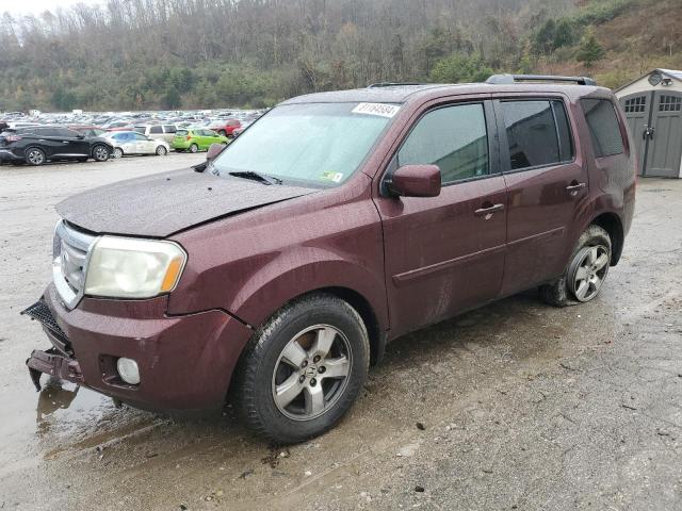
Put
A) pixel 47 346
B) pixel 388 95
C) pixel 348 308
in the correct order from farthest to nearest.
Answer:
1. pixel 47 346
2. pixel 388 95
3. pixel 348 308

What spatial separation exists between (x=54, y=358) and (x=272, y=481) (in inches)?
51.3

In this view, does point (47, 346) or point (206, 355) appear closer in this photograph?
point (206, 355)

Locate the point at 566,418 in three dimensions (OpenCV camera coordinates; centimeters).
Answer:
(129, 93, 318)

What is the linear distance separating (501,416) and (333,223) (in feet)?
4.91

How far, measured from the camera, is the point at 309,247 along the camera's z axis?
9.20 ft

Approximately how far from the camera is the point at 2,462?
294 centimetres

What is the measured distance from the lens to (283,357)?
281cm

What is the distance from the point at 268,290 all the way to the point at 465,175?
164 centimetres

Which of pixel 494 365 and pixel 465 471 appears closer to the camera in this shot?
pixel 465 471

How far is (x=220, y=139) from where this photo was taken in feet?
98.7

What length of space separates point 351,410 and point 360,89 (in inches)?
85.1

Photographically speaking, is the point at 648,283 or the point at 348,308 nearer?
the point at 348,308

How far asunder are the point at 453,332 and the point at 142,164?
19.8m

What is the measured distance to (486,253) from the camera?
3.71 metres

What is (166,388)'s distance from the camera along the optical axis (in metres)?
2.50

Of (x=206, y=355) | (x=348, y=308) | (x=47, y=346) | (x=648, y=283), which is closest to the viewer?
(x=206, y=355)

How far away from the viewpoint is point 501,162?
3787 mm

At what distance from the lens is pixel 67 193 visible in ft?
43.4

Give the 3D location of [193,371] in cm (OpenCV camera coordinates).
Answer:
(-66, 52, 251)

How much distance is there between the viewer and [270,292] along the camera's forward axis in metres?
2.64

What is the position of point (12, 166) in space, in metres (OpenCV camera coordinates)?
(-12.16, -3.29, 20.61)

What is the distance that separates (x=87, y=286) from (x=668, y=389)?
3.40 meters
